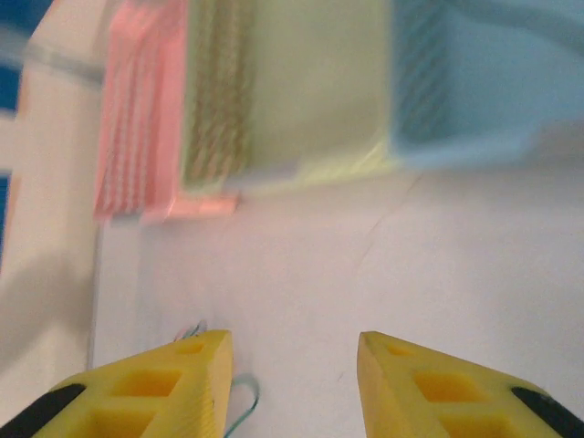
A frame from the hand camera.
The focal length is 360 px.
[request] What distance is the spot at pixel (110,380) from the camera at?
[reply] Somewhere near 6.6 centimeters.
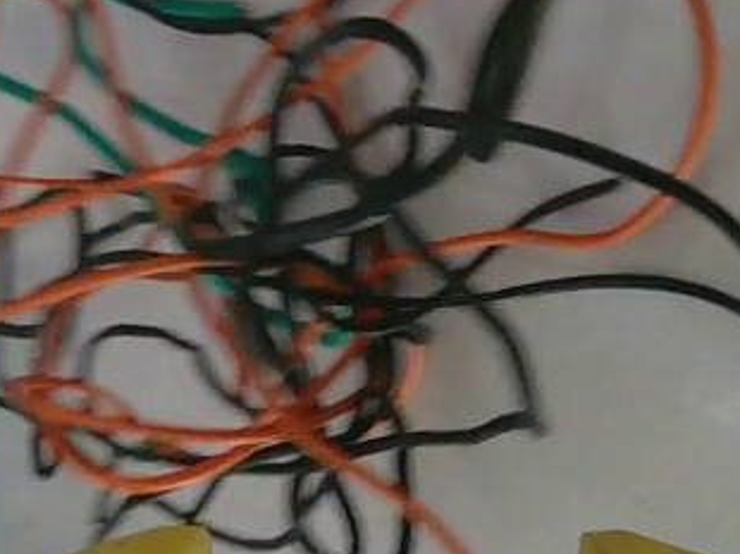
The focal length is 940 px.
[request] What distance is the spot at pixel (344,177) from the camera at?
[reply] Somewhere near 14.1 centimeters.
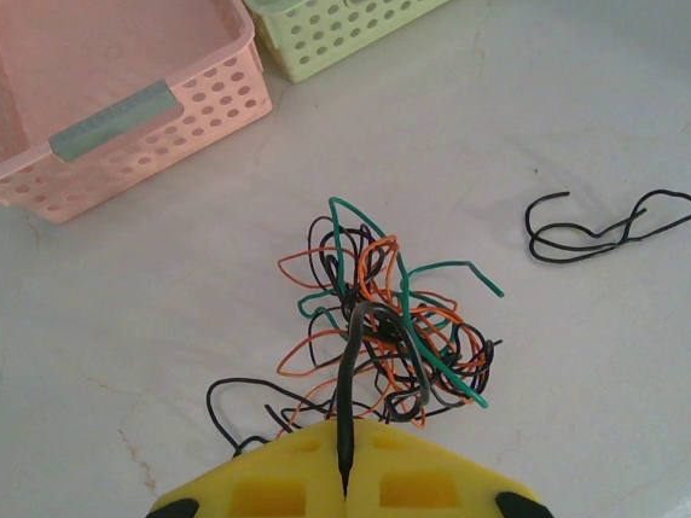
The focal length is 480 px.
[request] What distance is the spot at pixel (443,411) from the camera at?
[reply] Somewhere near 28.2 centimeters.
